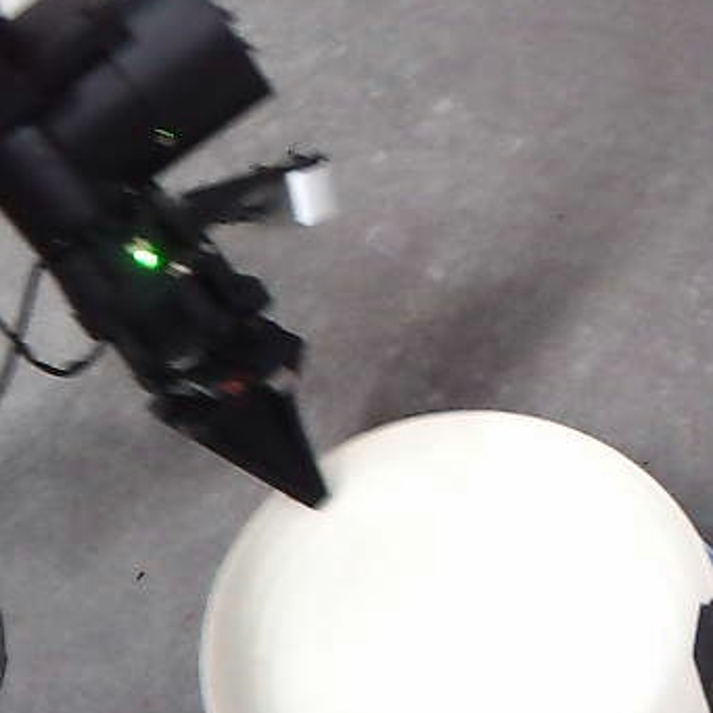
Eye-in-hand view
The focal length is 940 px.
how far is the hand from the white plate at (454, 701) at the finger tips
25.4 centimetres
